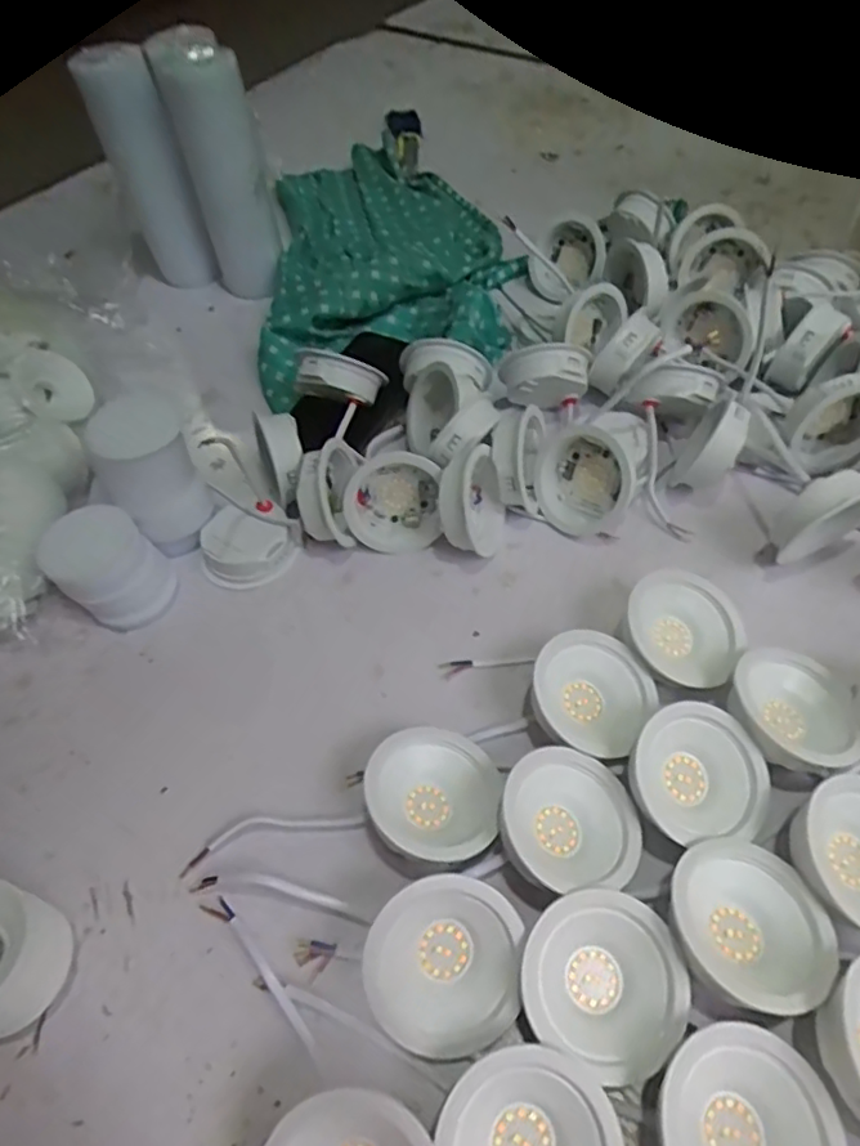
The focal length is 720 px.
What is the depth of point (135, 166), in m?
0.636
